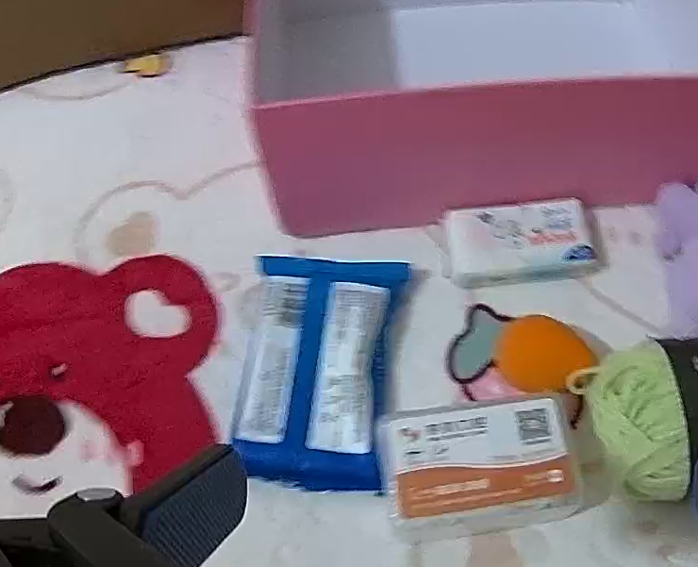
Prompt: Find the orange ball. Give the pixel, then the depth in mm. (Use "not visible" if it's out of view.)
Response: (542, 348), 344 mm

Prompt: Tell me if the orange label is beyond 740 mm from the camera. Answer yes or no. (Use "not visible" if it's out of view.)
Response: no

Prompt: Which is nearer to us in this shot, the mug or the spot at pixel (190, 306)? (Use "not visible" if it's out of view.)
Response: not visible

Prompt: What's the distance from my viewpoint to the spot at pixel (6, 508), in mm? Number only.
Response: 337

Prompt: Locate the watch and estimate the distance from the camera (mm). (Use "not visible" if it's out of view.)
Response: not visible

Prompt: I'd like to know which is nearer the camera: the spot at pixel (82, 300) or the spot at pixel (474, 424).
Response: spot at pixel (474, 424)

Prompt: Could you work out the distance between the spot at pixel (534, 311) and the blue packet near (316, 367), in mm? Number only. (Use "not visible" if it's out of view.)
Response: 125

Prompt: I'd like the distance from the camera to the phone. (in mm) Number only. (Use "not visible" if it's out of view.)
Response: not visible

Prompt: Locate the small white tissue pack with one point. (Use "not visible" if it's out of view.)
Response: (521, 240)

